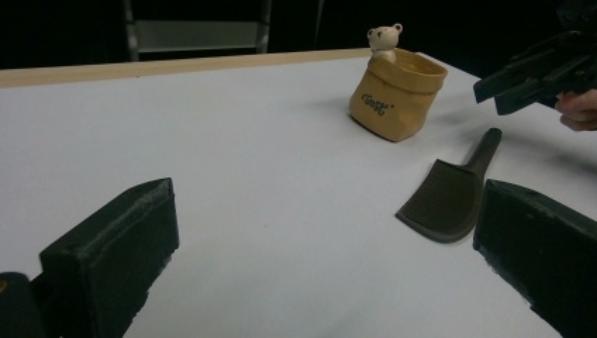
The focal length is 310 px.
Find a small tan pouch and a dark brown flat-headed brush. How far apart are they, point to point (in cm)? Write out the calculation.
Small tan pouch: pixel (399, 88), depth ≈ 29.6 cm
Dark brown flat-headed brush: pixel (440, 210), depth ≈ 24.4 cm
Offset in the image plane ≈ 11.3 cm
Depth offset = 29.6 - 24.4 = 5.2 cm
Distance = √(offset in the image plane² + depth offset²) = √(11.3² + 5.2²) = 12.4 cm
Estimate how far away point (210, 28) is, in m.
1.63
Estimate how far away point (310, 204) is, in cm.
23.0
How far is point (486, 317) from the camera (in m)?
0.18
